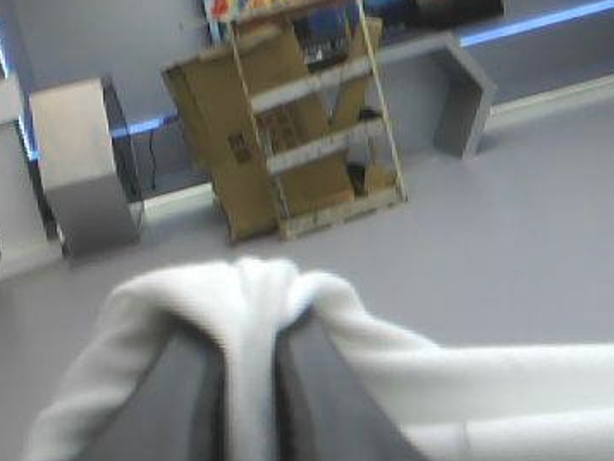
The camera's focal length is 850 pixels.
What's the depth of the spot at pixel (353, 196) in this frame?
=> approximately 4426 mm
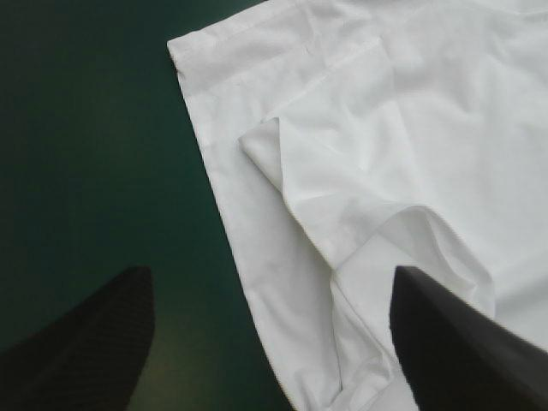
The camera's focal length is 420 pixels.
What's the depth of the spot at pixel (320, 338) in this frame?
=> approximately 304 mm
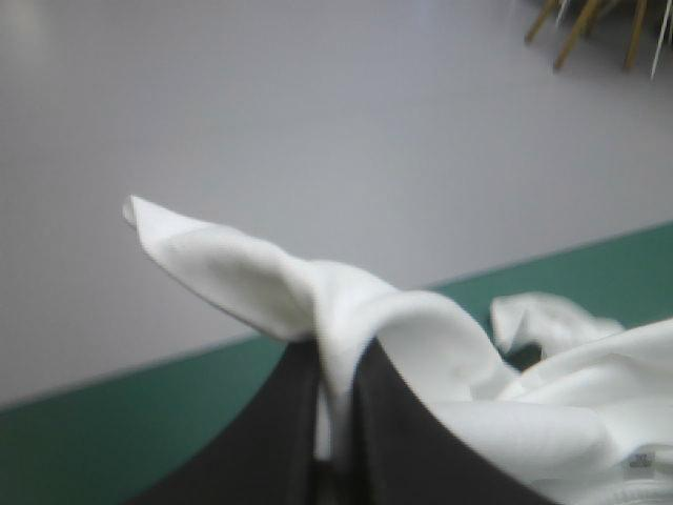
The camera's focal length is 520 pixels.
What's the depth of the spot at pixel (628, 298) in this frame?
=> approximately 661 mm
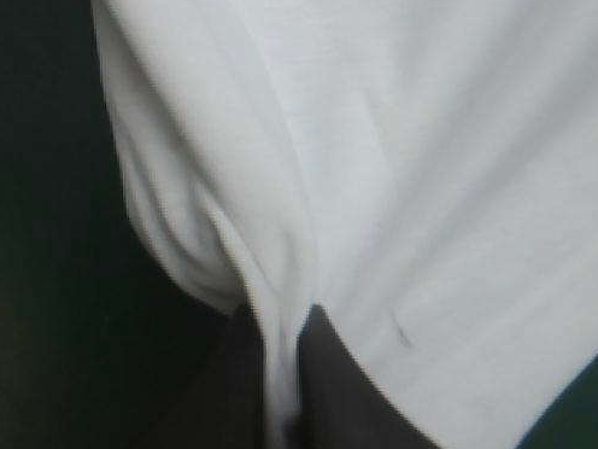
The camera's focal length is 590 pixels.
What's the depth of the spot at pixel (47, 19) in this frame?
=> approximately 162 mm
